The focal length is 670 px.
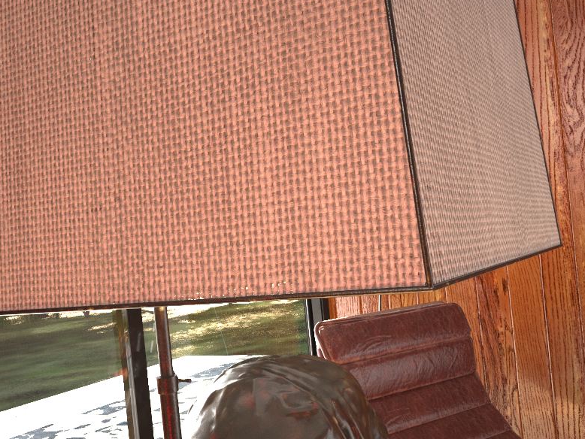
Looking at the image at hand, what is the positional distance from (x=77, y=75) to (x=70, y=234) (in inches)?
3.0

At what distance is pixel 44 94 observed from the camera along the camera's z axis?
0.33 metres

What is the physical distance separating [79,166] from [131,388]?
1.57 metres

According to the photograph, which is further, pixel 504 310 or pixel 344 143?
pixel 504 310

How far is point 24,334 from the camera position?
1518mm

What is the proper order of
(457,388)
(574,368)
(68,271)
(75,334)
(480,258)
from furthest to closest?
(574,368)
(457,388)
(75,334)
(68,271)
(480,258)

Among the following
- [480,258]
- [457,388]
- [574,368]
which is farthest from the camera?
[574,368]

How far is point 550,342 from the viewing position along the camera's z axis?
91.2 inches

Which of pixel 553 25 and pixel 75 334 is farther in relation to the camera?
pixel 553 25

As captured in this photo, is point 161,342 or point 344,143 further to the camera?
point 161,342

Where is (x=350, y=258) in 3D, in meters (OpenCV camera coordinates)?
(0.02, 0.01, 0.24)

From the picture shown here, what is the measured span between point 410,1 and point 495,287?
89.7 inches

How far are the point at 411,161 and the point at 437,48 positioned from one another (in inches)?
3.2

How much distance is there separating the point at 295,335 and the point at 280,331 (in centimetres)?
11

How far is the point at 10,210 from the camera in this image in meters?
0.34

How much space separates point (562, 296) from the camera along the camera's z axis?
2.29 meters

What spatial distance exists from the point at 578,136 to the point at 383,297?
37.0 inches

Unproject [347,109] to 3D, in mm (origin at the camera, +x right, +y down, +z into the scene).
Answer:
(20, -41, 250)

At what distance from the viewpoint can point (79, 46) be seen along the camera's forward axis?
0.33m

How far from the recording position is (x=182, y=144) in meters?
0.29

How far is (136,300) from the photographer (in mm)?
297

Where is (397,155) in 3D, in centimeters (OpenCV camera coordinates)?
(4, -2, 24)

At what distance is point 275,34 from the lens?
268mm
